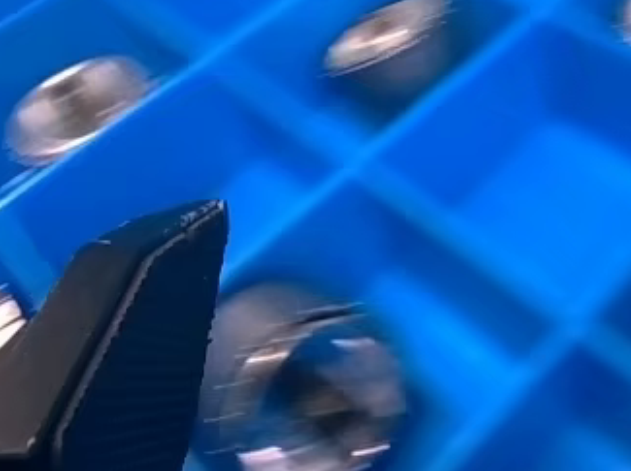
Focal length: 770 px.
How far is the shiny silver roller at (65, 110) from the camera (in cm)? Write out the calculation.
Actual span ≈ 3.5 cm
Endpoints: (11, 147), (135, 64)
Span in pixels = √((135 − 11)² + (147 − 64)²) = 149 px
Depth = focal length × actual span / span in pixels = 770 × 3.5 / 149 = 18.1 cm
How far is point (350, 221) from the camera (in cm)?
14.7
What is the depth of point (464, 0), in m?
0.182
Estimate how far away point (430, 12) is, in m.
0.181
